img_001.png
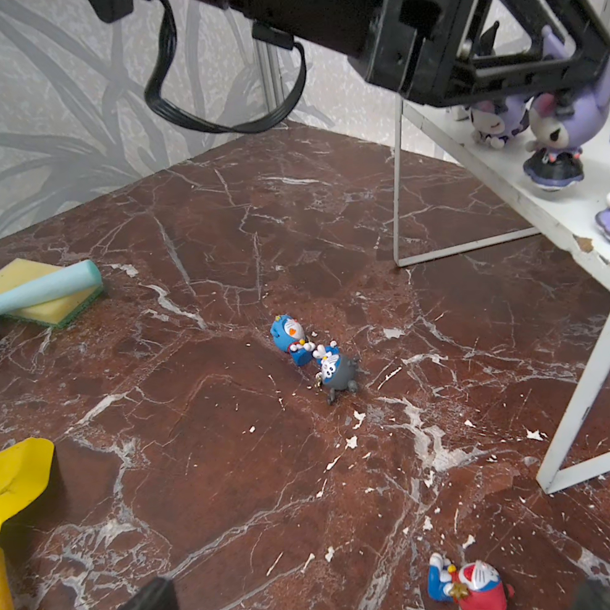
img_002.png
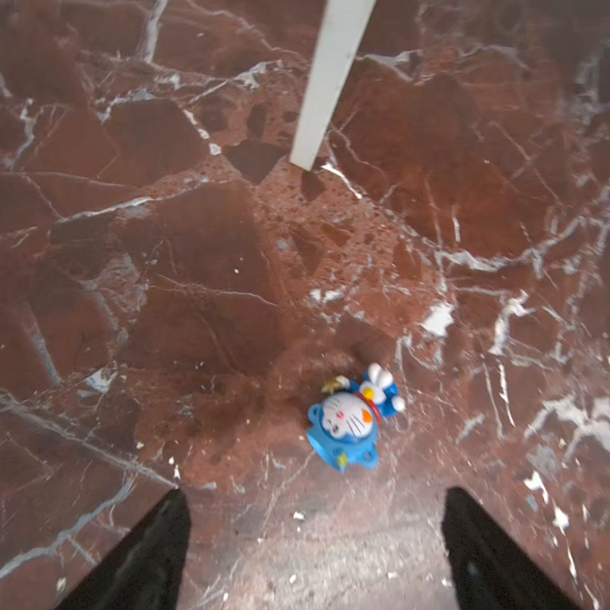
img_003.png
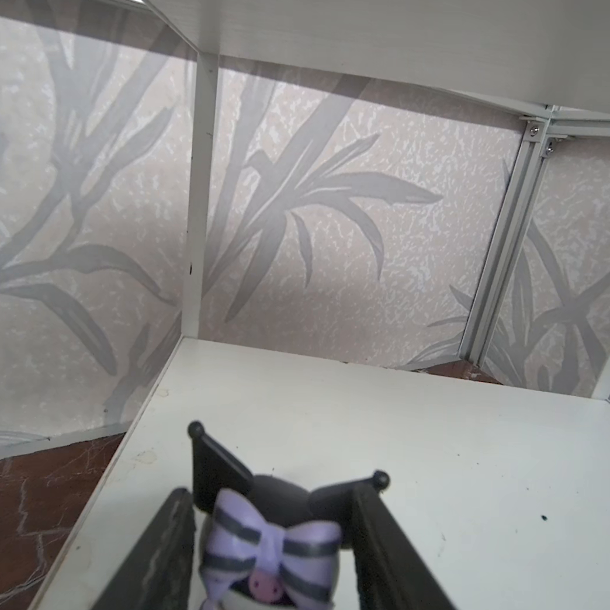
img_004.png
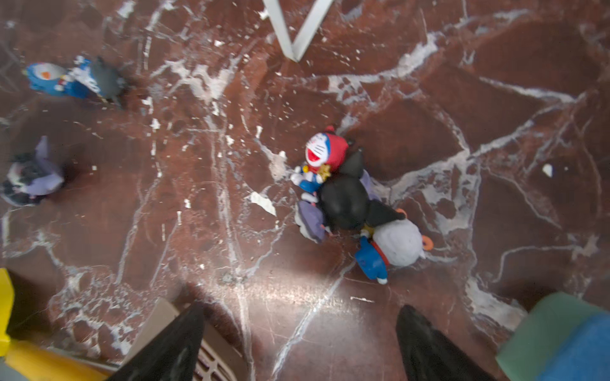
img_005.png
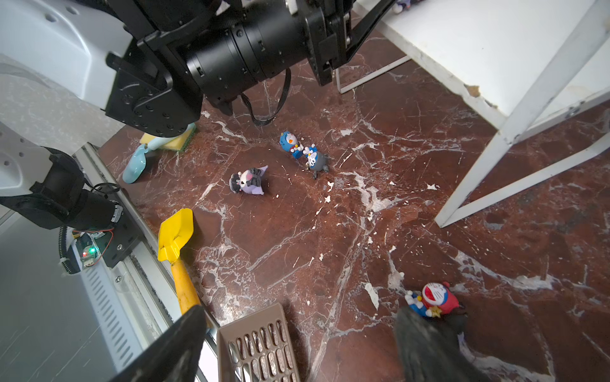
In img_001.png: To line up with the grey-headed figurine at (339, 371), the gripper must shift left.
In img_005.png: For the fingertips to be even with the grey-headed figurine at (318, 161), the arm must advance 25.5 centimeters.
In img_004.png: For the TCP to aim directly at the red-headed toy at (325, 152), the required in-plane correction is 2.1 centimeters right and 4.4 centimeters up.
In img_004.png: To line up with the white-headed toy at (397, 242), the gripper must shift right.
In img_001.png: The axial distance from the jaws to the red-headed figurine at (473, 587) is 9.1 centimeters.
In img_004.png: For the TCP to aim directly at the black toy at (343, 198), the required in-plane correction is 3.2 centimeters right and 2.0 centimeters up.
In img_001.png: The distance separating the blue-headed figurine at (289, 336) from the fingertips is 30.4 centimeters.
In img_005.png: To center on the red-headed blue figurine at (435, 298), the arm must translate right.
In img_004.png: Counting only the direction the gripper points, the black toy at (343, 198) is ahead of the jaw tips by 6.3 centimeters.
